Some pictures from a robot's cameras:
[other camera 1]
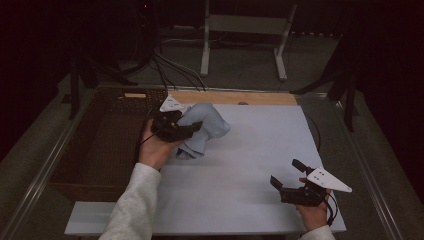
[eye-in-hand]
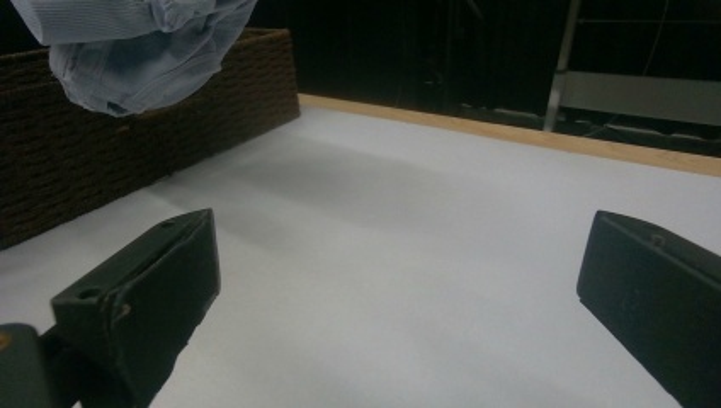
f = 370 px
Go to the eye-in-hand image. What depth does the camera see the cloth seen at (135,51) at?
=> Approximately 234 mm.
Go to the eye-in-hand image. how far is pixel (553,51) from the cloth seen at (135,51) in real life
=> My estimate is 2087 mm.
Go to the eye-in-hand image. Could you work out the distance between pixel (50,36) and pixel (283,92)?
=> 323 mm or so.
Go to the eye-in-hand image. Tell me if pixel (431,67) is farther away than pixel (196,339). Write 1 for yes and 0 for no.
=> 1
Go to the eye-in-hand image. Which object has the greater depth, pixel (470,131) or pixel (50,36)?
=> Pixel (470,131), I'd say.
